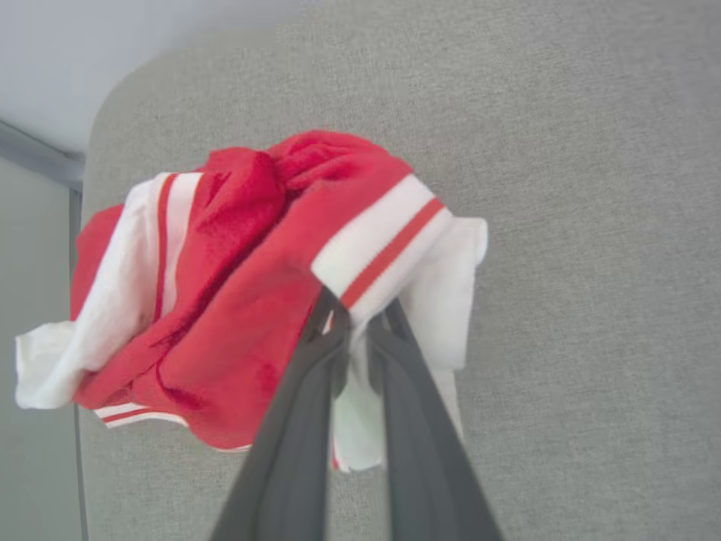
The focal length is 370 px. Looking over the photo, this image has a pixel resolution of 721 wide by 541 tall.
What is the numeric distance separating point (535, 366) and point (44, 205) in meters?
0.793

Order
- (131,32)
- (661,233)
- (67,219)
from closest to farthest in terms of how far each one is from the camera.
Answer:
(661,233)
(131,32)
(67,219)

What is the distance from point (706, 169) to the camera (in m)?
0.198

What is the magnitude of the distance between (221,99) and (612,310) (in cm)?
30.9

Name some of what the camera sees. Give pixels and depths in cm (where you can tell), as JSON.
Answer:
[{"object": "grey rail", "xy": [20, 146], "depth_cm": 58.9}, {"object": "garment", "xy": [230, 301]}]

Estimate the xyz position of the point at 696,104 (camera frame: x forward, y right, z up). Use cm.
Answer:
(20.6, 20.4, 10.1)

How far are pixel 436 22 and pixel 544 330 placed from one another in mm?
230

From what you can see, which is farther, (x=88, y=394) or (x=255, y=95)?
(x=255, y=95)

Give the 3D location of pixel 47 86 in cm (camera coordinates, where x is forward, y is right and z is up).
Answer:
(51.3, -45.3, 26.6)

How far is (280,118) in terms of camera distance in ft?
0.883

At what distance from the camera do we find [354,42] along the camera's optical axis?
0.895ft

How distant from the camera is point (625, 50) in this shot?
223 millimetres

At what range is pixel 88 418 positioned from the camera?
0.269m

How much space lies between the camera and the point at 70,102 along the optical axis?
0.548 meters

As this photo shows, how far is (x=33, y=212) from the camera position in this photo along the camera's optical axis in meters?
0.605

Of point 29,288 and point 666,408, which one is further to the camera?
point 29,288

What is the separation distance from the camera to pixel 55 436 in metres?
0.581

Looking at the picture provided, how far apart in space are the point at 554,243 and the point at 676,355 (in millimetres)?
85
